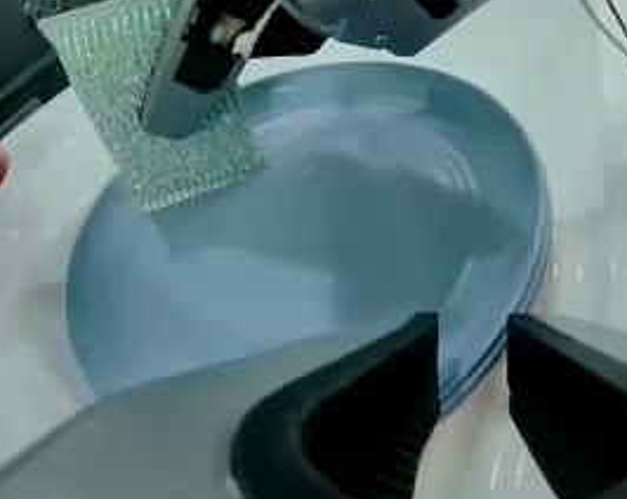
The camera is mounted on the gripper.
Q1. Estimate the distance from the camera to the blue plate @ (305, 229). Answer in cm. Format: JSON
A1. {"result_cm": 18.1}

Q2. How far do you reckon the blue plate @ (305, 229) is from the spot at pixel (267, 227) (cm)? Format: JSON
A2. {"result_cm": 2.0}

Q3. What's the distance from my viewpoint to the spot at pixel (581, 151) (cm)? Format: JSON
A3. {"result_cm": 17.8}

